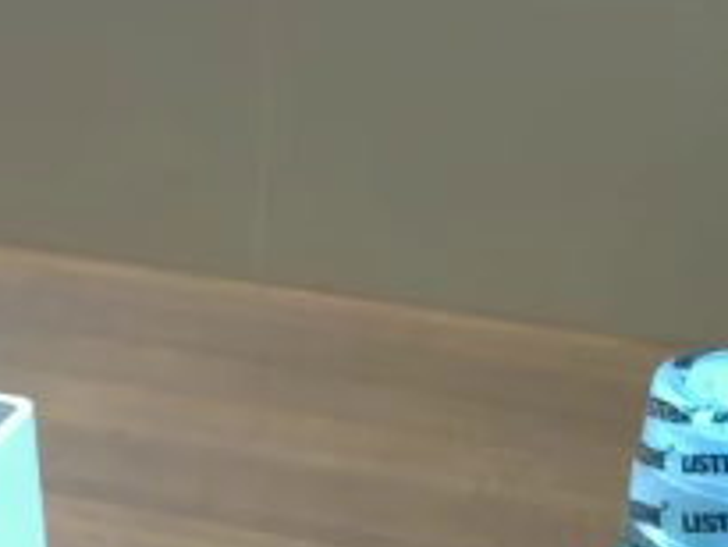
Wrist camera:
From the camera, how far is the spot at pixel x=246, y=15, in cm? ~60.5 centimeters
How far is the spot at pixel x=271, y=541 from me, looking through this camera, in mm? ~435 millimeters
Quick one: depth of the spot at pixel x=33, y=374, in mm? ~549 millimeters
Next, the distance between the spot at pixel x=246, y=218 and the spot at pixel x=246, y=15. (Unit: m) ~0.110 meters
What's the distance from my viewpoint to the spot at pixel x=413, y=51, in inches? ~23.2 inches
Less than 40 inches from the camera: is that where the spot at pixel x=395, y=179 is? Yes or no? yes
